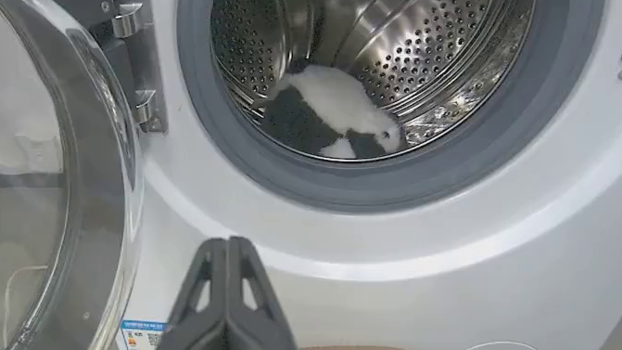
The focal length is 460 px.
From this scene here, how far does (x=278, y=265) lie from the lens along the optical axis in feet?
1.634

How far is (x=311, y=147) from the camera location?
2.103 feet

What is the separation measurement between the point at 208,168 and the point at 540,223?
0.331 m

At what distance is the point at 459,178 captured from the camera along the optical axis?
0.465m

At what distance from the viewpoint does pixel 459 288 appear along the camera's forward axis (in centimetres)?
51.4

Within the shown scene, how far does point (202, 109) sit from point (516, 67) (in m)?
0.279

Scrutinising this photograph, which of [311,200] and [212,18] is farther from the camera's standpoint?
[311,200]

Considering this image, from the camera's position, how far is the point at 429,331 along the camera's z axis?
21.65 inches

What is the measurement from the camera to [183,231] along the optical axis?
469 millimetres

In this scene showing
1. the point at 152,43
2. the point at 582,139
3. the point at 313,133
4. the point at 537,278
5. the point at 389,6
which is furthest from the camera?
the point at 389,6

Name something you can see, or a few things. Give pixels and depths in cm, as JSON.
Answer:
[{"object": "white washing machine", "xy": [477, 270], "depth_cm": 49.9}]

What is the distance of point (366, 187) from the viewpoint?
0.476 metres

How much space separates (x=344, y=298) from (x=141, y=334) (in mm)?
274

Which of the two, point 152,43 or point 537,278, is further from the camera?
point 537,278

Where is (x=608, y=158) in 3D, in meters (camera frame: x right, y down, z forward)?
(0.264, -0.013, 0.451)

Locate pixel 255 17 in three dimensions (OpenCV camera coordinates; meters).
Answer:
(-0.090, -0.250, 0.744)

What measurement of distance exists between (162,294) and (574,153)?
0.449 meters

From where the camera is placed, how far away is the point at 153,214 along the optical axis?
1.491ft
